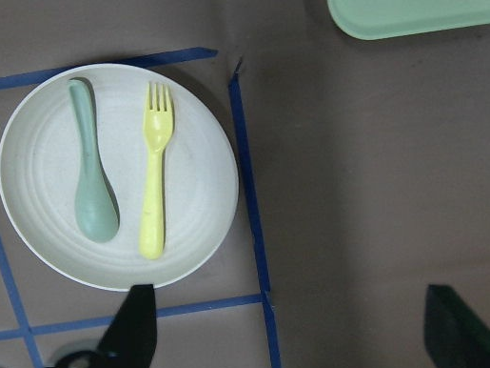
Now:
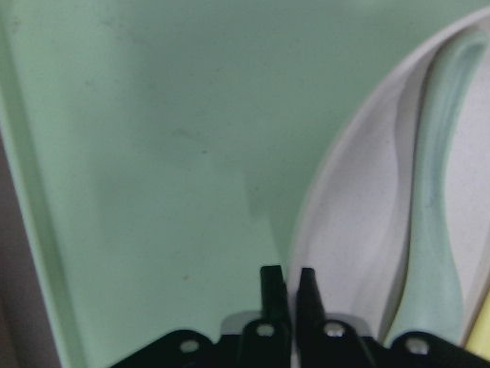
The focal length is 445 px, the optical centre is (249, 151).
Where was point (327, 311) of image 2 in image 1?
out of view
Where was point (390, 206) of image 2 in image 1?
out of view
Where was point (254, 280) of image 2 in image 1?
out of view
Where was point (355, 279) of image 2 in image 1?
out of view
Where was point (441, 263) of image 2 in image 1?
out of view
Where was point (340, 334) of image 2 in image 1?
on the gripper
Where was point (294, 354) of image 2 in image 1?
out of view
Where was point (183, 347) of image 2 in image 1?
on the gripper
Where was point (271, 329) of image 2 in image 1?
on the gripper
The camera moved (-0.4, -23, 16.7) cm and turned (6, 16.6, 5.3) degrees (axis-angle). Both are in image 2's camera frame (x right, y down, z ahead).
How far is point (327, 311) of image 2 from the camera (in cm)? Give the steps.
In image 1: out of view, so can't triangulate
Depth by eye ≈ 17.6 cm
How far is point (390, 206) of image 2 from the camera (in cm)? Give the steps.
In image 1: out of view, so can't triangulate
Depth by eye ≈ 17.9 cm
